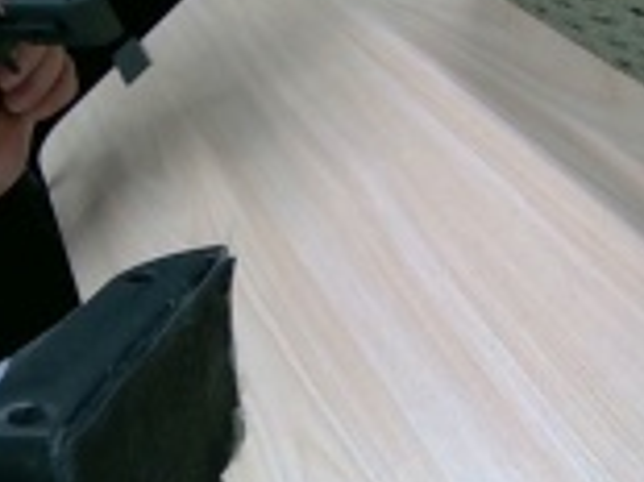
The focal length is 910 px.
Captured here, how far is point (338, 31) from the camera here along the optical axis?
1.514 ft

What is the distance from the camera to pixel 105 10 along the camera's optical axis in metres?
0.381

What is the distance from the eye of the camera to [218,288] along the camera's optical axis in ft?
0.311

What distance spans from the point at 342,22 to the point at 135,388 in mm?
407

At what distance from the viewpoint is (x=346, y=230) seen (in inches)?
14.78

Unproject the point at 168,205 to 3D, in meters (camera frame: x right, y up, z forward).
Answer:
(-0.076, 0.018, 0.476)

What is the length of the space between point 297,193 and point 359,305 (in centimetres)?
8.3

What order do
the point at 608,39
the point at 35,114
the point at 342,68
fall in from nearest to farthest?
the point at 608,39, the point at 342,68, the point at 35,114

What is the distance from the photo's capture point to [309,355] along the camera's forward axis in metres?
0.351

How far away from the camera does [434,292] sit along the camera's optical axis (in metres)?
0.324

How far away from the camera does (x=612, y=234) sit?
286mm

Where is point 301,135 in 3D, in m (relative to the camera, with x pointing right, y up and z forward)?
(-0.008, 0.050, 0.433)

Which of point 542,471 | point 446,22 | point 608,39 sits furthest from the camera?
point 446,22

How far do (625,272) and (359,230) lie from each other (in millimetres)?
125

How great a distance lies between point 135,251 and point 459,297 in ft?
0.692

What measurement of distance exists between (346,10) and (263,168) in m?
0.098

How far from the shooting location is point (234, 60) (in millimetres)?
515

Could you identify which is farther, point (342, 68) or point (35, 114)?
point (35, 114)

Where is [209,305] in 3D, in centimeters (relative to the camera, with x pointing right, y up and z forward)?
(-1.1, -0.6, 9.2)

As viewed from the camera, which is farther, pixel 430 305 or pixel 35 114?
pixel 35 114

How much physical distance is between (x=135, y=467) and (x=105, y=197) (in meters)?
0.460

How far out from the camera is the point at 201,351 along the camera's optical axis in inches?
3.54

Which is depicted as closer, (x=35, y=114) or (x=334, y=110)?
(x=334, y=110)
